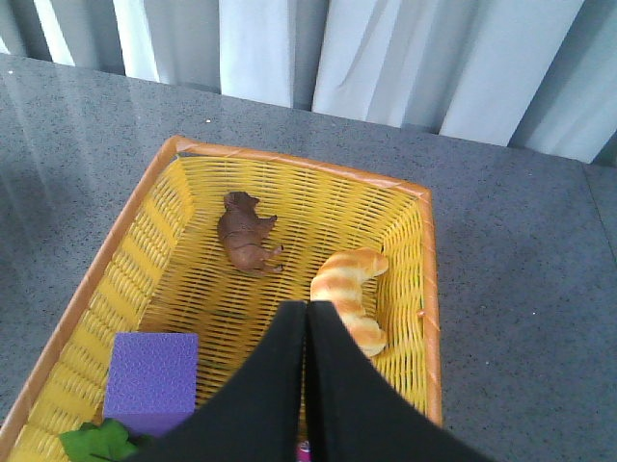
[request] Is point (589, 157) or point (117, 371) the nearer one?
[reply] point (117, 371)
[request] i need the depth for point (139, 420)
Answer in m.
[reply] 0.327 metres
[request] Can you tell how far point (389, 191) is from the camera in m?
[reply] 0.507 metres
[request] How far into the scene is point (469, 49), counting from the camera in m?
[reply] 0.576 metres
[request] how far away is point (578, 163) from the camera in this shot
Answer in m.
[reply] 0.672 metres
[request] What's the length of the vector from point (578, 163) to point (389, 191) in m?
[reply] 0.340 metres
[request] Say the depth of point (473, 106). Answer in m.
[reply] 0.625 metres
